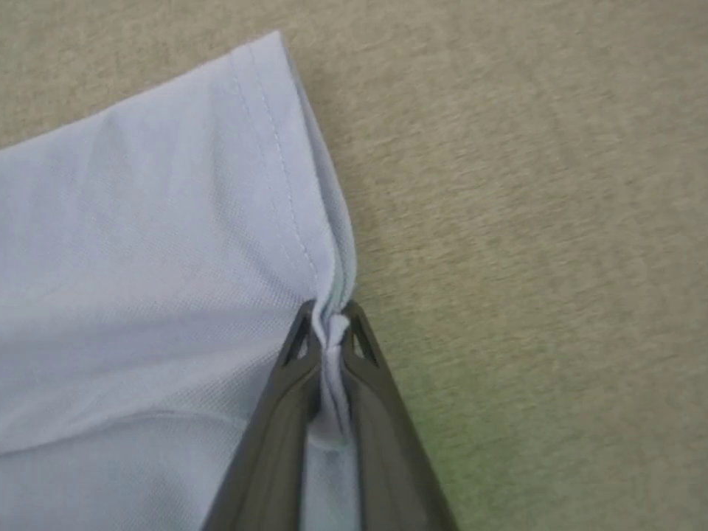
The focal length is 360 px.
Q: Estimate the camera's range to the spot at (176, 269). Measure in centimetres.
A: 10.6cm
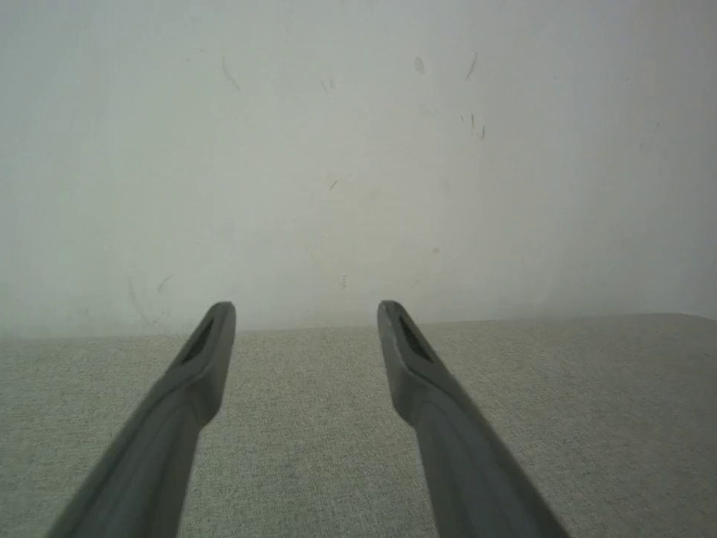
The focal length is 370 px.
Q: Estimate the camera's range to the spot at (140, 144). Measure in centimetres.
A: 35.1cm
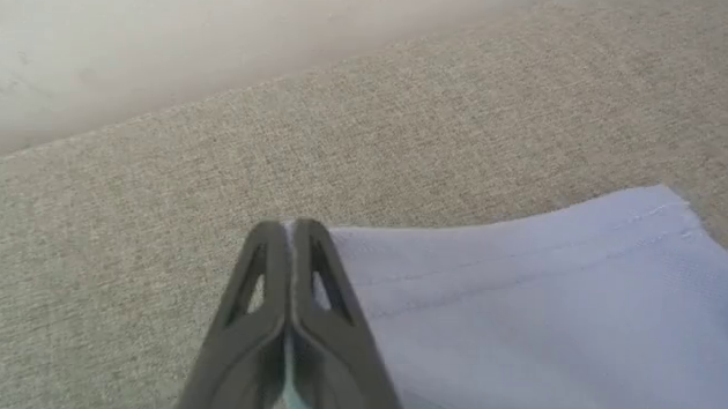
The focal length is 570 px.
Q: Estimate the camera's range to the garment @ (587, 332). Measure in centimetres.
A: 18.1cm
